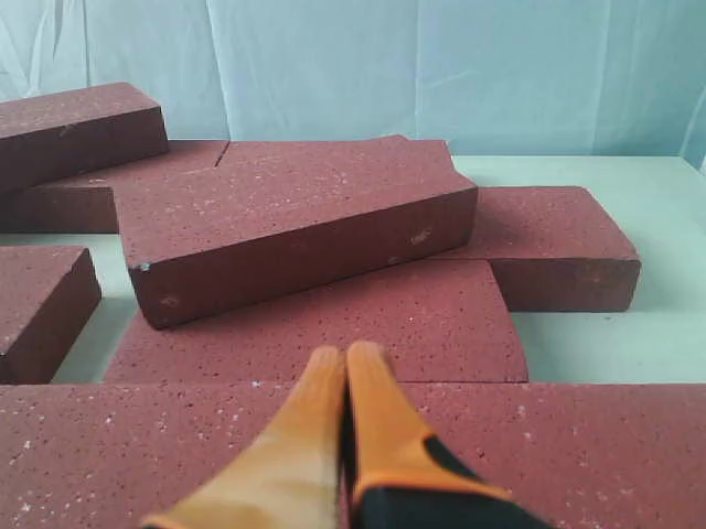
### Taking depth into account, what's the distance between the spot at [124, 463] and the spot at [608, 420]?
23.3 centimeters

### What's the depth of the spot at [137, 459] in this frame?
25.6 centimeters

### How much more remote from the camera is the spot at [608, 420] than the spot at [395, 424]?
18.8 centimeters

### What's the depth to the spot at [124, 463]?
25.4 centimeters

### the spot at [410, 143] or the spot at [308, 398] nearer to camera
the spot at [308, 398]

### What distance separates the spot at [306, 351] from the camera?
31.6 centimeters

